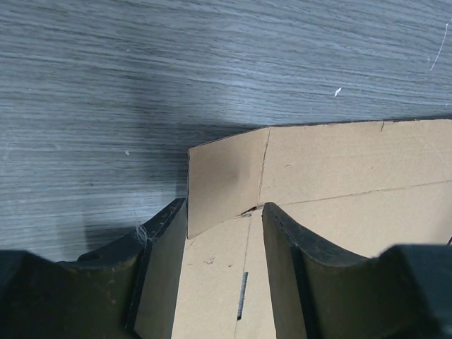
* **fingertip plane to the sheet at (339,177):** 1.8 inches
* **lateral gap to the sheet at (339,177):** 3.4 inches to the right
